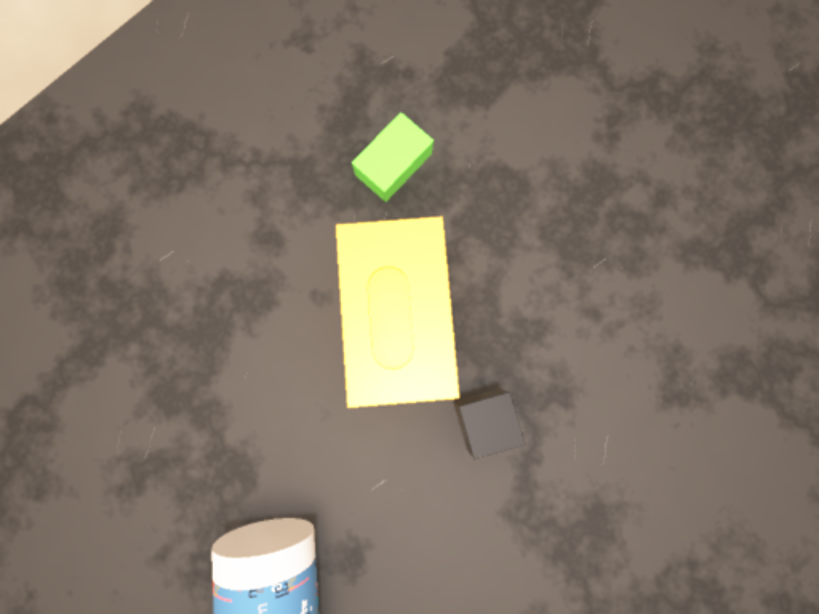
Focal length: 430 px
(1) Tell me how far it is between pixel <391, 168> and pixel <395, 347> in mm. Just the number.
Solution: 122
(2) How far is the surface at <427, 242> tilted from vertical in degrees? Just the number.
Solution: 90
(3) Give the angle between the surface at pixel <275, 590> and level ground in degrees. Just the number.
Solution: 28
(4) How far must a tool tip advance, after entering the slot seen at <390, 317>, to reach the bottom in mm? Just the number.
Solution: 5
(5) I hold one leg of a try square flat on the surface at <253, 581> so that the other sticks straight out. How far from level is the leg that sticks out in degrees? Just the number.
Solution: 85
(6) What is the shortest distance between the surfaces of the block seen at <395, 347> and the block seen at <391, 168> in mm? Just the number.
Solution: 30
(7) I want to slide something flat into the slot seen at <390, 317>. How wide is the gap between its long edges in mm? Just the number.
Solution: 24
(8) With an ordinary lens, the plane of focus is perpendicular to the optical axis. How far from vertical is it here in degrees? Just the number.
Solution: 83
